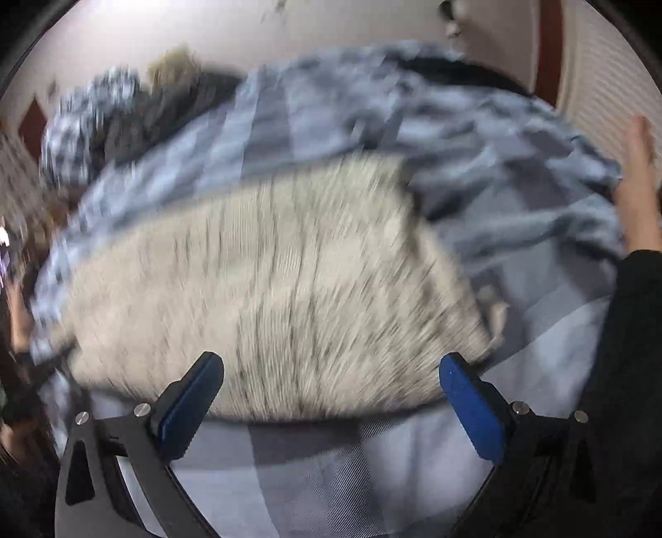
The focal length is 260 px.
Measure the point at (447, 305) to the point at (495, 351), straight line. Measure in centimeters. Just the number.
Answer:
5.8
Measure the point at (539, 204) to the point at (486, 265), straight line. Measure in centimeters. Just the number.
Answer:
12.3
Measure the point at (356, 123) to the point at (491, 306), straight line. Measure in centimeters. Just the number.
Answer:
34.9
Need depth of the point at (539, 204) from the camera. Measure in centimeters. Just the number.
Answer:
19.6
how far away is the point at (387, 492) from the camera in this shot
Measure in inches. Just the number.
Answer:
4.5
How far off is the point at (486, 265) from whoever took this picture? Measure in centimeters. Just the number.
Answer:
18.1
